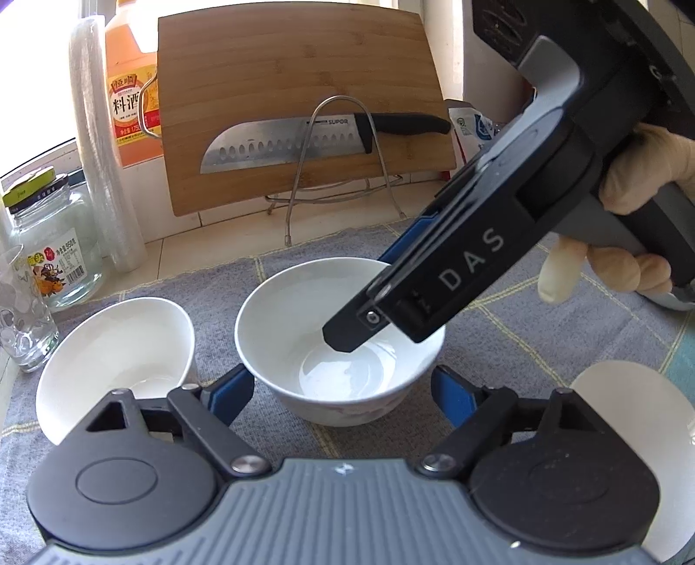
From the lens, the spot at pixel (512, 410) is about 8 centimeters away.
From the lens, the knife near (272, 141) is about 30 centimeters away.
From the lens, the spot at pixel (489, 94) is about 47 centimeters away.
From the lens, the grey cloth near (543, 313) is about 24 centimeters away.
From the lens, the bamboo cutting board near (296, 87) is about 31 centimeters away.
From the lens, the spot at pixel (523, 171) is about 7 centimeters away.
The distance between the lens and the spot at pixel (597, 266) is 12 centimeters.
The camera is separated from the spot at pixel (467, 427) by 7 centimeters.
